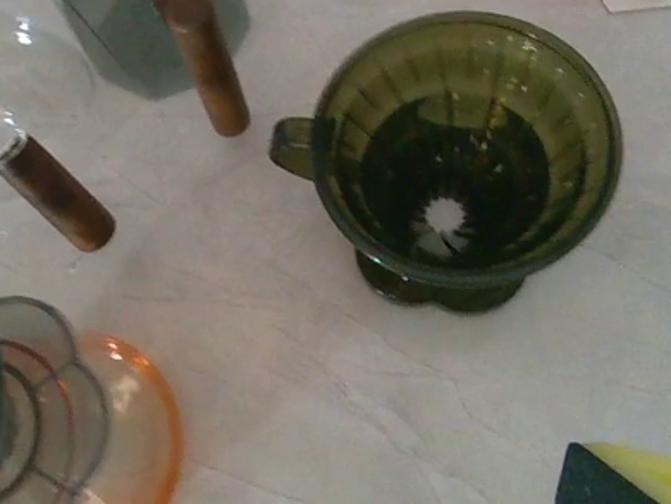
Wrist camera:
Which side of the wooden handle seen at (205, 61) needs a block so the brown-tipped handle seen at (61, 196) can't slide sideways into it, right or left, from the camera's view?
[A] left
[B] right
A
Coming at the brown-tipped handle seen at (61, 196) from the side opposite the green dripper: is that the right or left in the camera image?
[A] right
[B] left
B
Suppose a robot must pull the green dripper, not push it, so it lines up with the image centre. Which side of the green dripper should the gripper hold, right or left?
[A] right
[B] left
B
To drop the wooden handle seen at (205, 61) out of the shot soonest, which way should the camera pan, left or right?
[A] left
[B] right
B
